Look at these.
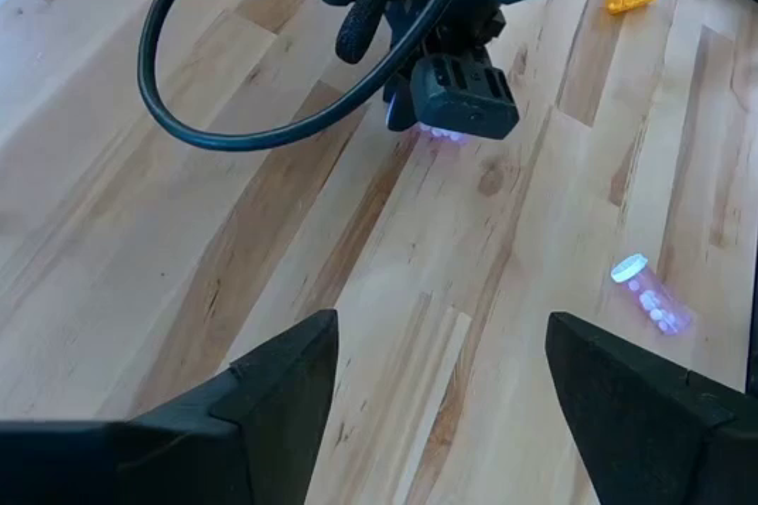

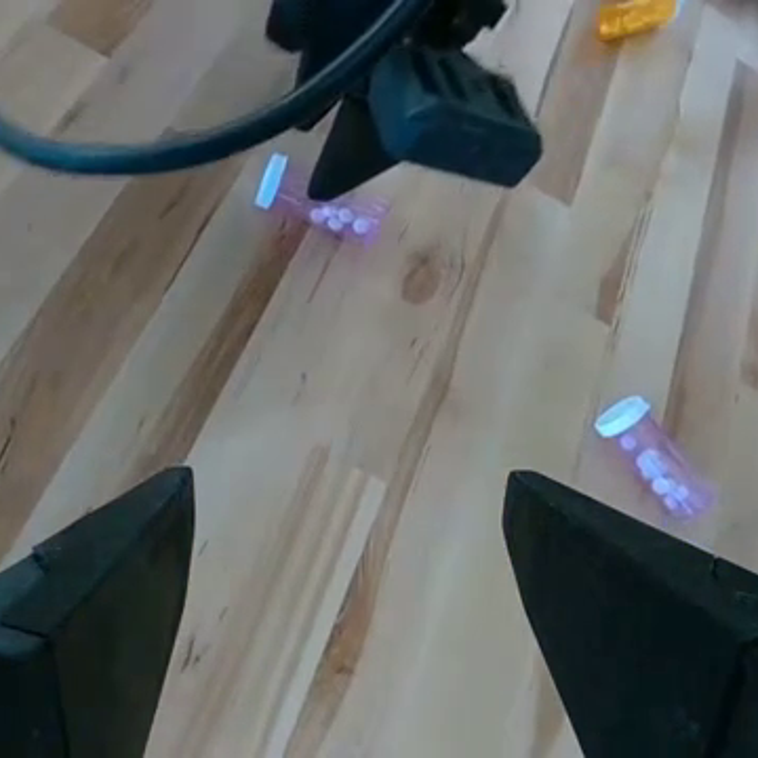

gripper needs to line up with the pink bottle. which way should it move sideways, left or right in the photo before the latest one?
Right

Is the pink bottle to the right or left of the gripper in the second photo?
Right

